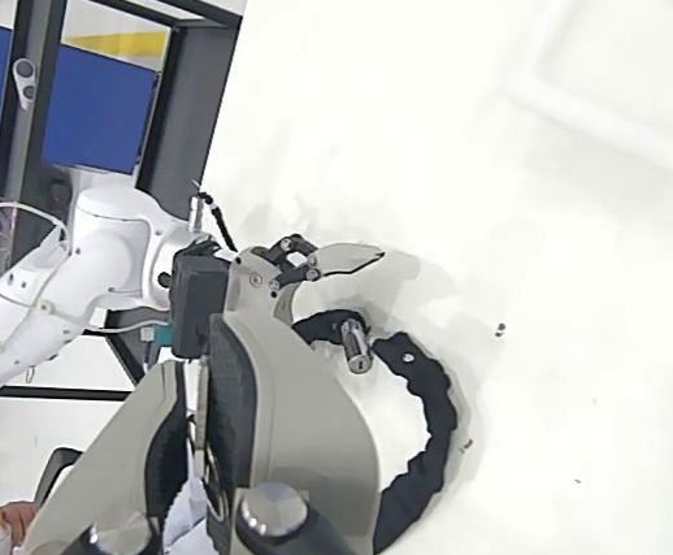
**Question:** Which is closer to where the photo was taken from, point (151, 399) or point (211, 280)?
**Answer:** point (151, 399)

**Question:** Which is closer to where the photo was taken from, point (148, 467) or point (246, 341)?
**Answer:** point (148, 467)

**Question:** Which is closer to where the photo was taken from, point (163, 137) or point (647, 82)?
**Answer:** point (647, 82)

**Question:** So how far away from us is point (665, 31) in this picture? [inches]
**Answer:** 13.7

